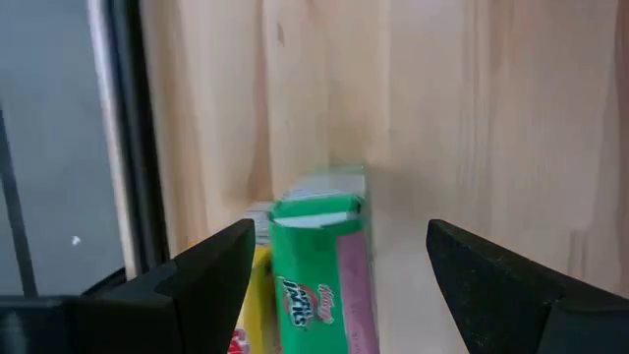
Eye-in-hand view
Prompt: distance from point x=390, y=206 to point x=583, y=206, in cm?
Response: 12.7

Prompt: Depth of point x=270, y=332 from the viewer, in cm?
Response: 13.1

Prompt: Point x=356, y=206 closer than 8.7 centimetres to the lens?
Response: no

